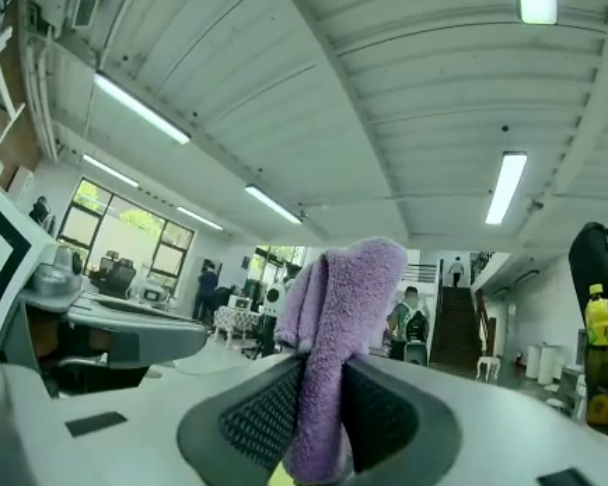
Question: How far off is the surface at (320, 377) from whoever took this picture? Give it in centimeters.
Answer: 8.4 cm

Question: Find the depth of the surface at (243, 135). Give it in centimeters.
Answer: 275.6 cm

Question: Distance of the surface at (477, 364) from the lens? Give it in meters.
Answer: 3.600 m

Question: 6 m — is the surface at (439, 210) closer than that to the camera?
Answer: yes

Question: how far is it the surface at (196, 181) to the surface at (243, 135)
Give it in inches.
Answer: 68.5 in

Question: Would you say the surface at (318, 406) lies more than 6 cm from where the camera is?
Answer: yes

